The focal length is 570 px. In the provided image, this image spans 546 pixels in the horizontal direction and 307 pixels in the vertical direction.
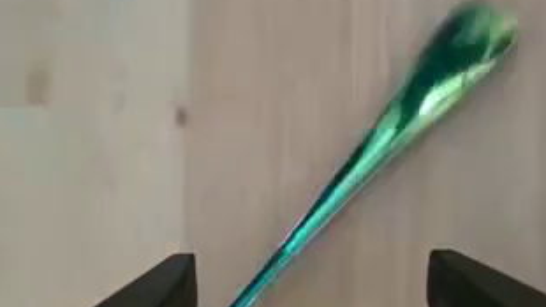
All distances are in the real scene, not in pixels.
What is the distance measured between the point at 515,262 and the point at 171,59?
10.9cm

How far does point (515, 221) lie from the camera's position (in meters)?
0.14

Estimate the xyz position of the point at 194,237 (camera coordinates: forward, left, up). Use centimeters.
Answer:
(16.3, 2.3, -2.4)

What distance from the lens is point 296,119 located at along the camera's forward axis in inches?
6.26

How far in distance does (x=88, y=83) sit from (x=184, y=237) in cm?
5.7

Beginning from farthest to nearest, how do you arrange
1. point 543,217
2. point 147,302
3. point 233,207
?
point 233,207, point 543,217, point 147,302

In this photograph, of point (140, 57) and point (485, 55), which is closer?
point (485, 55)

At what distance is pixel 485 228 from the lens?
0.14 m

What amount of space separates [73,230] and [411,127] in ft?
0.34

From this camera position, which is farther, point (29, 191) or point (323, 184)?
point (29, 191)

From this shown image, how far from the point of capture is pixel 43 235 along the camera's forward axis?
175mm

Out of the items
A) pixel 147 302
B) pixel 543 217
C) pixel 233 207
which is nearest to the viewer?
pixel 147 302

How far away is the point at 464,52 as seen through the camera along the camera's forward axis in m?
0.15

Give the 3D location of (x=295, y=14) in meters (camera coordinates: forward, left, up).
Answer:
(0.162, -0.006, 0.039)

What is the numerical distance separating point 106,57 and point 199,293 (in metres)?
0.08

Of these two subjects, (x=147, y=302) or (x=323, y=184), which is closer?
(x=147, y=302)

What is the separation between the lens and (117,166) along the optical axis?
171mm

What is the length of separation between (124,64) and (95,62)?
10 millimetres

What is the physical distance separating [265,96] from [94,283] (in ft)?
0.25

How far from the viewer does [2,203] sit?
0.18 metres

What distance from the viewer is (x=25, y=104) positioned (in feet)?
0.60

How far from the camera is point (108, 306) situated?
8.0 cm

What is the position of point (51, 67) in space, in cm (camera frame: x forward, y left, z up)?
(18.1, 7.1, 2.7)
